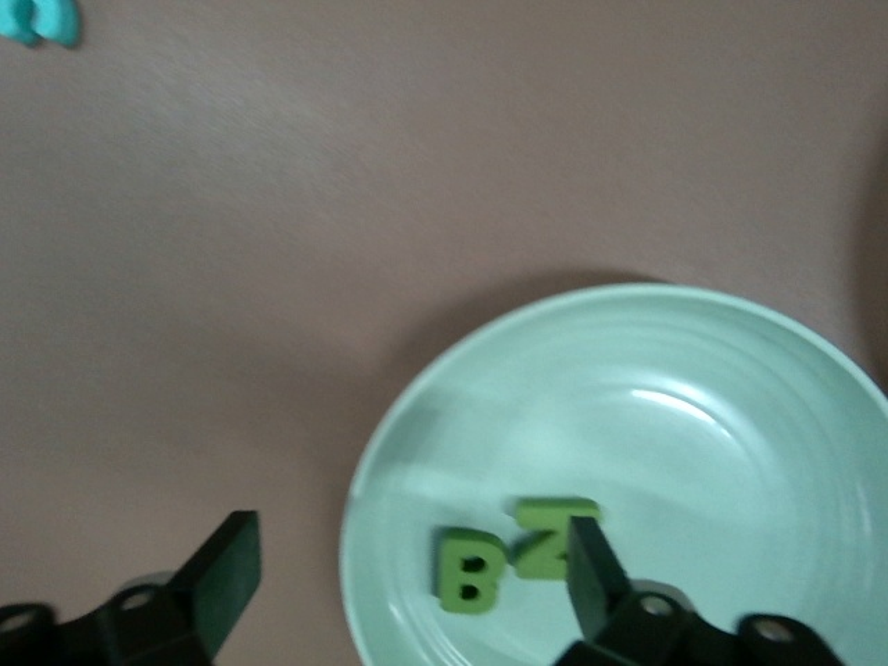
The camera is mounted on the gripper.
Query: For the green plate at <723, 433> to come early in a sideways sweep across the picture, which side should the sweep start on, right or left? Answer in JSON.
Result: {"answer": "right"}
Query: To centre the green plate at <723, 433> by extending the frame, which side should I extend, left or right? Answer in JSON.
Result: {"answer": "right"}
